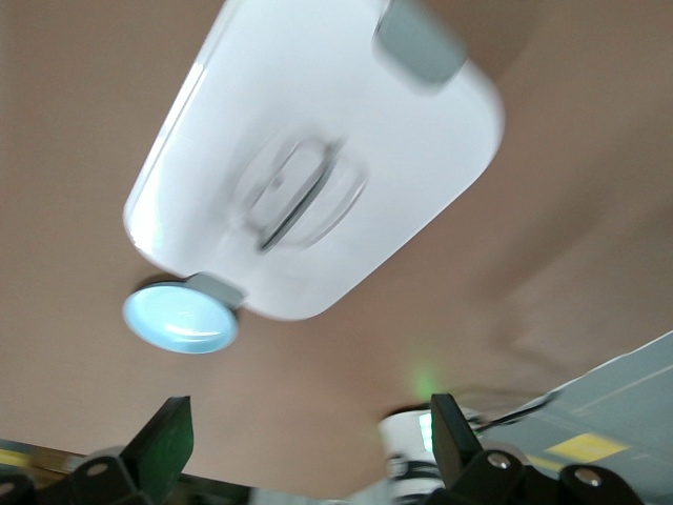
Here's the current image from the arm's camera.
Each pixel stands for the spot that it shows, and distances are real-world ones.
Please compute the straight-line distance between point [211, 311] and point [242, 197].
Answer: 15.7 inches
Please compute the straight-line distance between point [450, 229] and point [451, 145].
Answer: 10.6 inches
Please compute the straight-line distance between point [201, 209] and point [33, 25].
Answer: 10.5 inches
I'd like the distance from the camera to point [450, 229].
Answer: 23.2 inches
is point [208, 388] more distant from the lens than point [451, 145]
(yes/no)
Answer: Yes
What's the distance to point [201, 209] from the camera position?
Answer: 15.0 inches
Looking at this photo, what's the depth of point [242, 197]?
Answer: 14.7 inches
